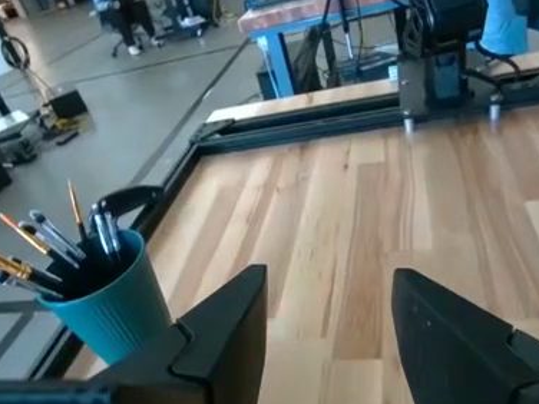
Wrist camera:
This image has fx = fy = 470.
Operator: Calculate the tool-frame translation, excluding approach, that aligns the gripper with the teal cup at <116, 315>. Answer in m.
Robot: 0.137 metres left; 0.124 metres down.
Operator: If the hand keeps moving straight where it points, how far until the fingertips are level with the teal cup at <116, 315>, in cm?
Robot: Roughly 18.5 centimetres.
